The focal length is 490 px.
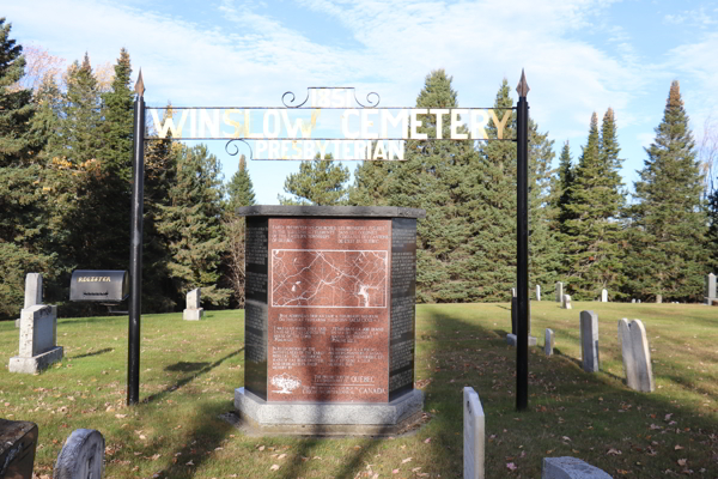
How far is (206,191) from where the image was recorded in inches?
1548

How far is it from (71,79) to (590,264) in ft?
152

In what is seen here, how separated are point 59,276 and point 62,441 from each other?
26315mm

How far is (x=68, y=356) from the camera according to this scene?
36.3 ft

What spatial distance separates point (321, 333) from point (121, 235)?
2971cm

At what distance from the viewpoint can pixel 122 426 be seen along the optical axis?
6.48 m

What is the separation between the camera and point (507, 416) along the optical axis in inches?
278

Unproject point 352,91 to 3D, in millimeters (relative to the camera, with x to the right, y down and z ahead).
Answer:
(-99, -2230, 7402)

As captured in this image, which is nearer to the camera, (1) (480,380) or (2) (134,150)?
(2) (134,150)

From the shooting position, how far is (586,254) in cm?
4112

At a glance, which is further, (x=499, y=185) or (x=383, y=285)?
(x=499, y=185)

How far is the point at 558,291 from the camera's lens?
27.9m

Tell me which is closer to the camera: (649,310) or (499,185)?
(649,310)

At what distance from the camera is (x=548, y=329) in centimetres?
1167

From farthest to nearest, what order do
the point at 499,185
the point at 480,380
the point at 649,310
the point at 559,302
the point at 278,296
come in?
the point at 499,185, the point at 559,302, the point at 649,310, the point at 480,380, the point at 278,296

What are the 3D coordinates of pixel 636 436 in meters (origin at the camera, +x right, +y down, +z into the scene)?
(3.50, 2.49, 6.20)

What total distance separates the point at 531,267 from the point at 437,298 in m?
8.18

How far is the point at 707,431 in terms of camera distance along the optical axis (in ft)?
21.0

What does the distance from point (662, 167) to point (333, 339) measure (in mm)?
45264

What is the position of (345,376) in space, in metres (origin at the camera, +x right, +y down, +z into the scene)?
(-0.18, 1.84, 6.58)

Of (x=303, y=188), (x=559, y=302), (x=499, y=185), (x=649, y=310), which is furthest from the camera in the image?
(x=499, y=185)

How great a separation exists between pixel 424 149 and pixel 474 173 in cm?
457

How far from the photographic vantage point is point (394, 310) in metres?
6.71
